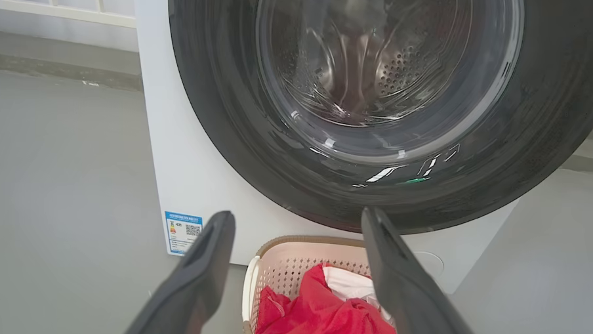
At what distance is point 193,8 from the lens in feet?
1.180

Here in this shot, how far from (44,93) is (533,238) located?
63.53 inches

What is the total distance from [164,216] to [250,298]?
0.720 feet

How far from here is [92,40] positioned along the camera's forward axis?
1.344 meters

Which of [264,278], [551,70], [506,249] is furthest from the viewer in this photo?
[506,249]

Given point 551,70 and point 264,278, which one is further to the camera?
point 264,278

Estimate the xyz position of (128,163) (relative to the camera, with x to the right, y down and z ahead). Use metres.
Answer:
(-0.431, -0.010, 0.834)

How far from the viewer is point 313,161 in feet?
1.613

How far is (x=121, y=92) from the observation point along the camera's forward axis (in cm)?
114.6

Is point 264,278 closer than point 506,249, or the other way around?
point 264,278

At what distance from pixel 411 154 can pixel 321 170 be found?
14.1 cm

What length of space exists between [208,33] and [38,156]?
68.4 centimetres

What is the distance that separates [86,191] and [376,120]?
0.654 meters

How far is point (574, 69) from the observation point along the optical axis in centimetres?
35.3

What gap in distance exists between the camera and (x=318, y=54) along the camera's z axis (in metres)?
0.451

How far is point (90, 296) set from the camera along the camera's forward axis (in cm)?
52.9

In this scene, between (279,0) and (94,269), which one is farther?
(94,269)

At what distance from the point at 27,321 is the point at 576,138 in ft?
2.701

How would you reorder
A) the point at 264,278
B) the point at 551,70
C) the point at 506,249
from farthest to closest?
the point at 506,249 > the point at 264,278 > the point at 551,70

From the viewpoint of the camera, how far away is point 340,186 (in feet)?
1.634

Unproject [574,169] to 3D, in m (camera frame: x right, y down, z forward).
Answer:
(1.229, 0.009, 1.323)

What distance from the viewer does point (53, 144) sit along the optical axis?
835 mm

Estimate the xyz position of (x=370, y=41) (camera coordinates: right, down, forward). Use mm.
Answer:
(103, -174, 444)
